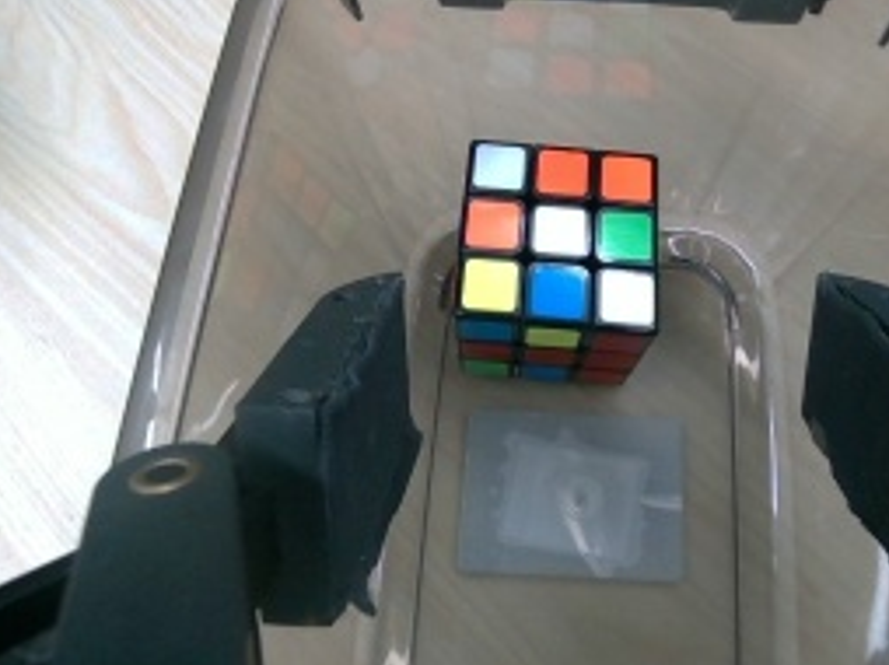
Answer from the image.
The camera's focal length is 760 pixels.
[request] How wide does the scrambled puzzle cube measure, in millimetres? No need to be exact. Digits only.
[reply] 54
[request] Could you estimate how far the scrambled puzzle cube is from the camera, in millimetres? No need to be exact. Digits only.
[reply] 206
